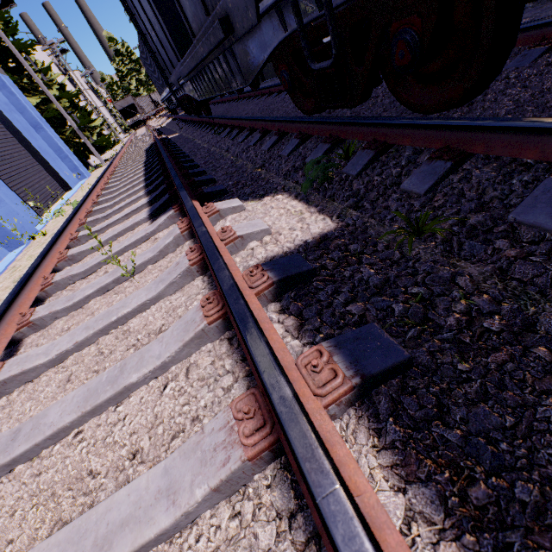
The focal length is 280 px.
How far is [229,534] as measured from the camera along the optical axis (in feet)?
3.05

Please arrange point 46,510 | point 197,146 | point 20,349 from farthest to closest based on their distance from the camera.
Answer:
1. point 197,146
2. point 20,349
3. point 46,510

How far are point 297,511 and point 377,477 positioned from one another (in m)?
0.28

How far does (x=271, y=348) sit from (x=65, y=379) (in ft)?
5.99

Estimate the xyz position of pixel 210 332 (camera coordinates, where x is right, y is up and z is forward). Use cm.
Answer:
(-38, -33, 160)

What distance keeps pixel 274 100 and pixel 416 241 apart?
770 cm

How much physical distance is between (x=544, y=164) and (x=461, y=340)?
50.0 inches

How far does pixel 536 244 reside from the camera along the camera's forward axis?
1.33 metres

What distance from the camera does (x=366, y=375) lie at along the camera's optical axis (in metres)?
1.01

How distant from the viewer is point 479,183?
175 centimetres

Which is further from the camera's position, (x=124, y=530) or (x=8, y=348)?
(x=8, y=348)

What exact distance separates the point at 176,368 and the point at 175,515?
75cm

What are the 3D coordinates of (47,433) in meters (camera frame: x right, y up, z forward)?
(-1.26, -0.86, 1.52)

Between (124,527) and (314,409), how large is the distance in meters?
0.82

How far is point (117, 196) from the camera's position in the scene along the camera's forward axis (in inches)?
253

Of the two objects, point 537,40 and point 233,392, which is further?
point 537,40

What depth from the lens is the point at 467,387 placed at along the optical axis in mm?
985

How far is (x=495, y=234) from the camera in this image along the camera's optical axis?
4.83 feet

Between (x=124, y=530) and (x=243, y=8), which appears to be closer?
(x=124, y=530)

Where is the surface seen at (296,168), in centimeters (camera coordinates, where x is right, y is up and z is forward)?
(25, 132, 338)

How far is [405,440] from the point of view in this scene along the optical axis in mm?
909

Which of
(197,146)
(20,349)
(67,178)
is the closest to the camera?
(20,349)

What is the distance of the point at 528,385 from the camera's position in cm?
95
